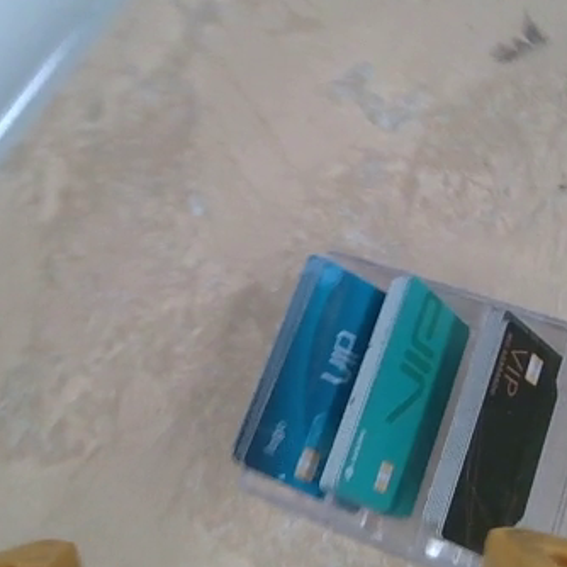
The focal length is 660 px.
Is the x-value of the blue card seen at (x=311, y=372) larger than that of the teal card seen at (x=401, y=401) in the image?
No
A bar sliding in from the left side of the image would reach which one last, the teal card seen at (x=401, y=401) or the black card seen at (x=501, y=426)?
The black card
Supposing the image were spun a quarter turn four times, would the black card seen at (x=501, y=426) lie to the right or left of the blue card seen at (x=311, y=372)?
Right
